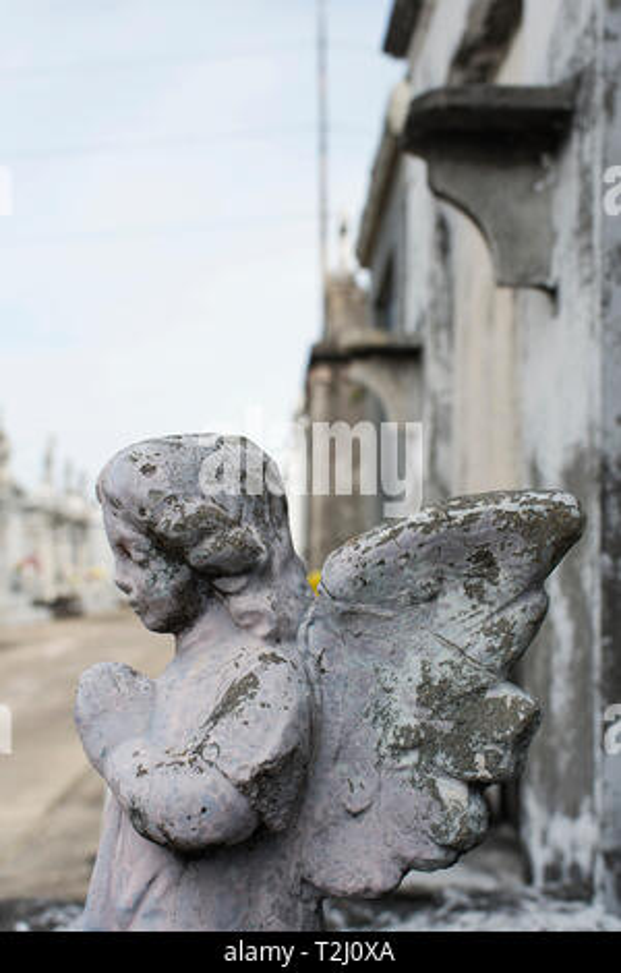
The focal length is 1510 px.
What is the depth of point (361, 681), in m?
0.841
